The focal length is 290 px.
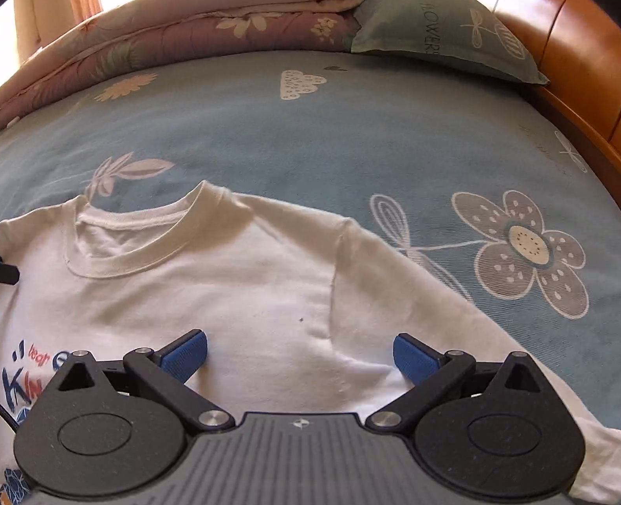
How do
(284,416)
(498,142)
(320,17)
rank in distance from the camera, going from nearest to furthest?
1. (284,416)
2. (498,142)
3. (320,17)

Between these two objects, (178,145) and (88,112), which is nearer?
(178,145)

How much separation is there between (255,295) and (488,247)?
0.184 metres

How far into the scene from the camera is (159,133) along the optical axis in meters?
0.303

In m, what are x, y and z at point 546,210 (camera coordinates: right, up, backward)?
(0.258, 0.050, -0.240)

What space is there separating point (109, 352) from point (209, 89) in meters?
0.399

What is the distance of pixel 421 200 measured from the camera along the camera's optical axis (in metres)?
0.234

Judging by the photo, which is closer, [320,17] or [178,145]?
[178,145]

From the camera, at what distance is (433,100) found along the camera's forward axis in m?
0.378

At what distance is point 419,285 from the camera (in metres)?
0.172

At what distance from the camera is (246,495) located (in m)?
0.035

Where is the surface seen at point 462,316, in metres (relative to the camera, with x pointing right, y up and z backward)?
(0.095, -0.039, -0.161)

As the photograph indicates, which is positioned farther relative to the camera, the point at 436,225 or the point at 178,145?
the point at 178,145

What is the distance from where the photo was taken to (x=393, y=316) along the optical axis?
0.529 ft

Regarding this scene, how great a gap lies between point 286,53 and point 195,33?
0.231m

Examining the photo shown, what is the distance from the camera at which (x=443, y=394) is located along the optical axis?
0.067 meters

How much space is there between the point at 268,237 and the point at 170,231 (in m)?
0.072

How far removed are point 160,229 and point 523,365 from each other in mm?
231

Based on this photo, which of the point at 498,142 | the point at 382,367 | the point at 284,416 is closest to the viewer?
the point at 284,416

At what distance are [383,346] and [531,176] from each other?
30.4cm

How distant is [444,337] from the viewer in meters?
0.154

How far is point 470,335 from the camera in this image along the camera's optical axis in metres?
0.154

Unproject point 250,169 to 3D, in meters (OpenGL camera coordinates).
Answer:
(-0.053, 0.075, -0.251)
